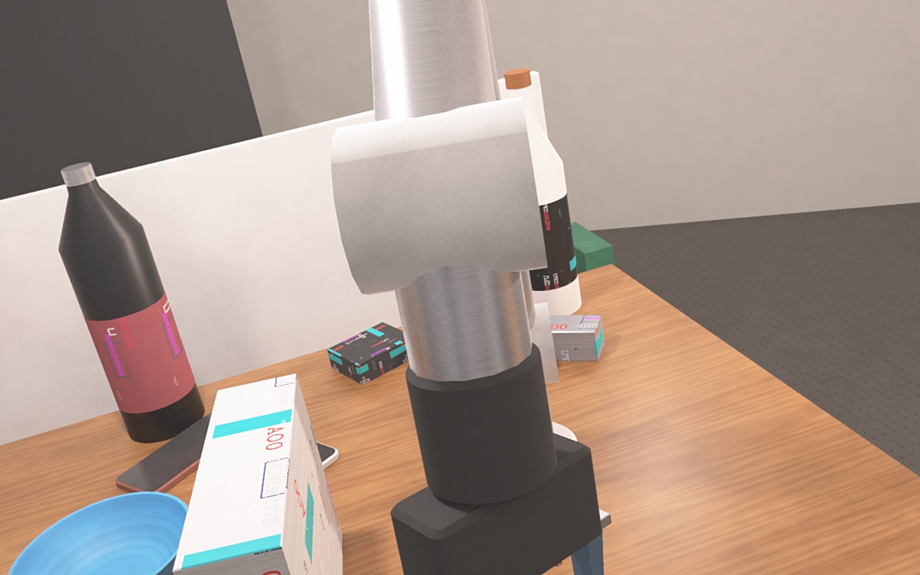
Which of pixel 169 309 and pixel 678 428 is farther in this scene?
pixel 169 309

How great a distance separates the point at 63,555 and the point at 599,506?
0.483 meters

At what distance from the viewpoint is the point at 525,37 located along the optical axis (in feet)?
10.037

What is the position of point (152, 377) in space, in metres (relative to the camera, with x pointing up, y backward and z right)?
(-0.098, -0.978, -0.335)

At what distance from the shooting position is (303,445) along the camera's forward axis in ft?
2.266

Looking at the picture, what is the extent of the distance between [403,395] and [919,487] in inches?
20.41

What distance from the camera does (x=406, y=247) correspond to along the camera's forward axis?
0.341 m

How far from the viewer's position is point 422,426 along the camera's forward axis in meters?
0.380

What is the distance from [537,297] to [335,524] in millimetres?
436

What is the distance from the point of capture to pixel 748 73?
9.697ft

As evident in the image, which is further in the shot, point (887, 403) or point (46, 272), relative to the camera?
point (887, 403)

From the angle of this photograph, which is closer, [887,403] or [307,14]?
[887,403]

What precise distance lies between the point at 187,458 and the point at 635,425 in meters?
0.465

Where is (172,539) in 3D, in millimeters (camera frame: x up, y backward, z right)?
(-228, -810, -260)

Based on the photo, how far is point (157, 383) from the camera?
98.2 cm

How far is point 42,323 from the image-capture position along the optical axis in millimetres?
1236

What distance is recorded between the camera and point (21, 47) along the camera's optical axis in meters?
1.837
